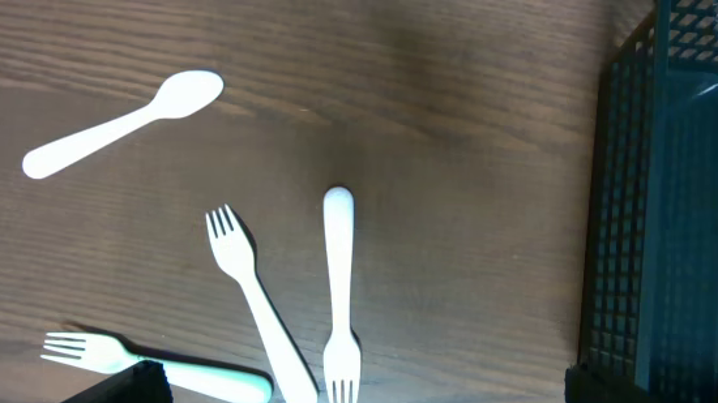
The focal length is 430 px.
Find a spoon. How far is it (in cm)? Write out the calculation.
Pixel: (191, 89)
Opposite edges: (24, 173), (218, 76)
Size in pixels = √((218 - 24)² + (173 - 76)²) = 217 px
Real size ≈ 16.2 cm
Distance = focal length × real size / size in pixels = 430 × 16.2 / 217 = 32.1 cm
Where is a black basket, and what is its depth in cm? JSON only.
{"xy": [678, 311], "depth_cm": 30.8}
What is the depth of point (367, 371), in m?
0.304
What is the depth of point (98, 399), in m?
0.074
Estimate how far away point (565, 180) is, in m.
0.321
